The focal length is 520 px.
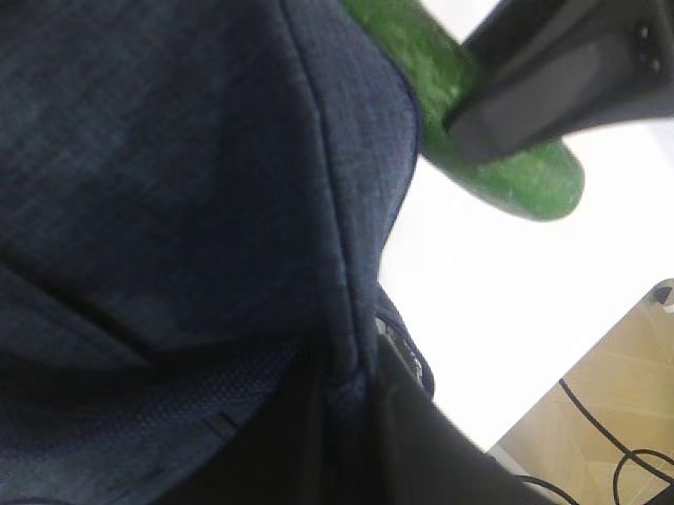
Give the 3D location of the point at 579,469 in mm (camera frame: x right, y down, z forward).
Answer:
(676, 654, 1456)

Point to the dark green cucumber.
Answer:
[527,183]

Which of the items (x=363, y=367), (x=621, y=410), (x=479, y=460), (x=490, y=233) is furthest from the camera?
(x=621, y=410)

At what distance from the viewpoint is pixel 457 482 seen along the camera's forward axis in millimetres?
66

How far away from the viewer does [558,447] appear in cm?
143.3

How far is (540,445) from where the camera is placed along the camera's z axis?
1.407 m

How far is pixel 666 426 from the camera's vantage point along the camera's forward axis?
5.253 ft

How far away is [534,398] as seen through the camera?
1.196ft

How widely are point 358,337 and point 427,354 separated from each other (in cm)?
24.8

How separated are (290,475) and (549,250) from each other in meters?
0.347

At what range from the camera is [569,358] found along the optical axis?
37.7 centimetres

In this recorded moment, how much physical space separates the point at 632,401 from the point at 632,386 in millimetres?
43

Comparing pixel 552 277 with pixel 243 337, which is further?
pixel 552 277

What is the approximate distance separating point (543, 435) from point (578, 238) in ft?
4.012

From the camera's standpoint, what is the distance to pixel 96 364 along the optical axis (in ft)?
0.383

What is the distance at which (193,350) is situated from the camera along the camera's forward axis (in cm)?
11.8

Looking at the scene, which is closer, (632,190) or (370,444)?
(370,444)

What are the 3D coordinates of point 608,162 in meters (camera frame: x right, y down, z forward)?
(0.207, -0.055, 0.398)
